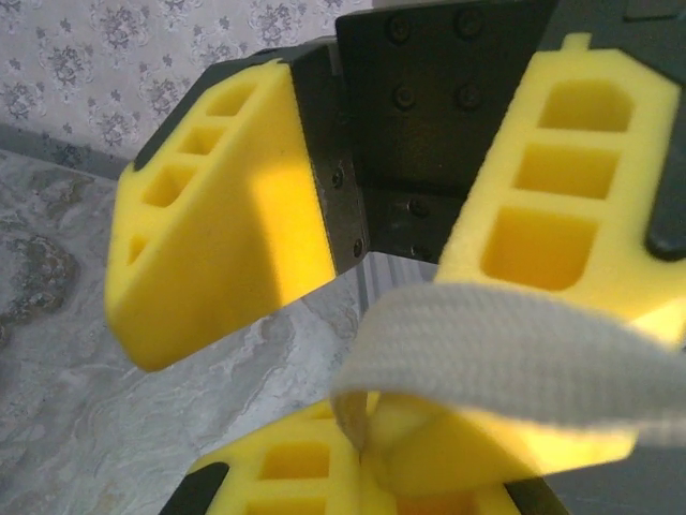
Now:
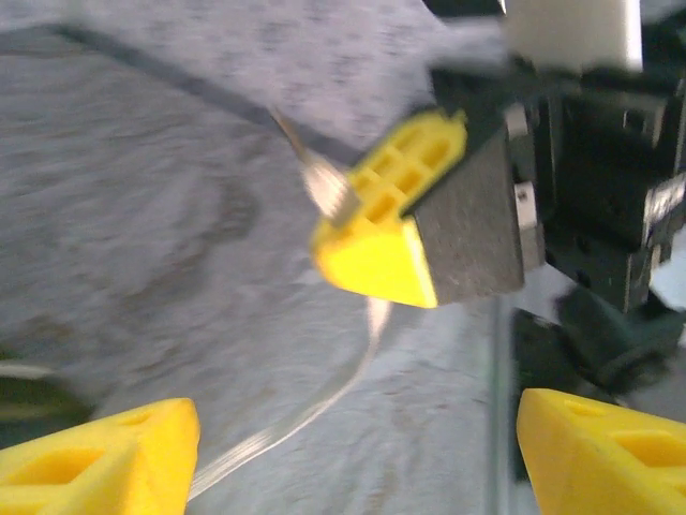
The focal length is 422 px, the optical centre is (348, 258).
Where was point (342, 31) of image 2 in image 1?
[152, 56]
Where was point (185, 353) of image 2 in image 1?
out of view
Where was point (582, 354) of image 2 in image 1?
moved
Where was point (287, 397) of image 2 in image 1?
[137, 497]
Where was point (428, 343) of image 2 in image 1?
[298, 381]
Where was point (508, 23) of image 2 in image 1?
moved
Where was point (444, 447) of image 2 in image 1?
hidden
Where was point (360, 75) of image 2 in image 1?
hidden
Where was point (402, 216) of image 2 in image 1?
moved
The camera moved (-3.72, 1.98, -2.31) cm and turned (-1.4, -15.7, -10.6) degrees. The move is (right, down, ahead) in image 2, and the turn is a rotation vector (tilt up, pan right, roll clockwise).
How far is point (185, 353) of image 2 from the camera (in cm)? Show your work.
Match in image 1: out of view, so can't triangulate
Estimated depth ≈ 32.9 cm
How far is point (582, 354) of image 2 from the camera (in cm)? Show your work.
Match in image 1: it moved, so can't triangulate
Estimated depth ≈ 34.0 cm
